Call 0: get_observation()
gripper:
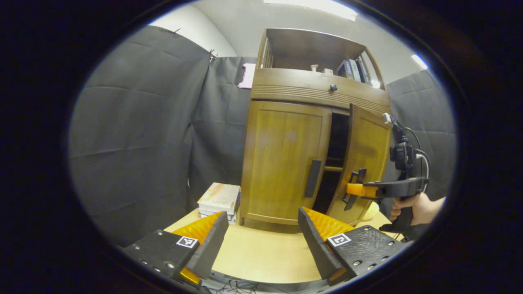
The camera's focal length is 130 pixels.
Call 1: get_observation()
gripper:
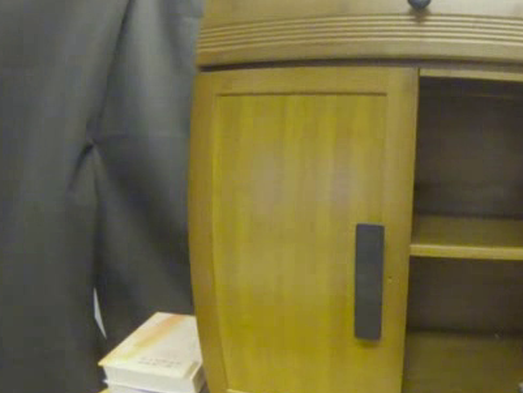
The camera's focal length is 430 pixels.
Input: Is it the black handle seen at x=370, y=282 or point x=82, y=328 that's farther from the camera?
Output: Point x=82, y=328
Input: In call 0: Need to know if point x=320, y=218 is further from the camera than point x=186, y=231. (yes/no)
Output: Yes
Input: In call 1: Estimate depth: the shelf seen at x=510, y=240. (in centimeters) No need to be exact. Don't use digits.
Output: Forty-eight centimetres
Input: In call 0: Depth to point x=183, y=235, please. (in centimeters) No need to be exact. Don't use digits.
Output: Six centimetres
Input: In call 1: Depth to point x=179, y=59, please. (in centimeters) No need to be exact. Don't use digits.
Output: One hundred twenty-nine centimetres
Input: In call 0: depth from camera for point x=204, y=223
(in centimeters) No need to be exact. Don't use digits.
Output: Nine centimetres
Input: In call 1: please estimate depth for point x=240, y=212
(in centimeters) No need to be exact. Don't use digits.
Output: Fifty-five centimetres
